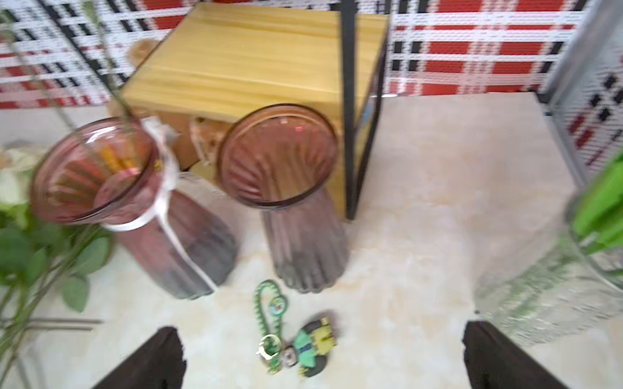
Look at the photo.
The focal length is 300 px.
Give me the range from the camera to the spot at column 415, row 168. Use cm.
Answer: approximately 46.4cm
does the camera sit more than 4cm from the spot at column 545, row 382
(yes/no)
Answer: yes
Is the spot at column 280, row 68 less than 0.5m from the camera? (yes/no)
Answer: yes
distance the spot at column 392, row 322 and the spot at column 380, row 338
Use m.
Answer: approximately 0.024m
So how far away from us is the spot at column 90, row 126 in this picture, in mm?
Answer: approximately 269mm
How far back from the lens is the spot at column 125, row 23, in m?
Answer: approximately 0.524m
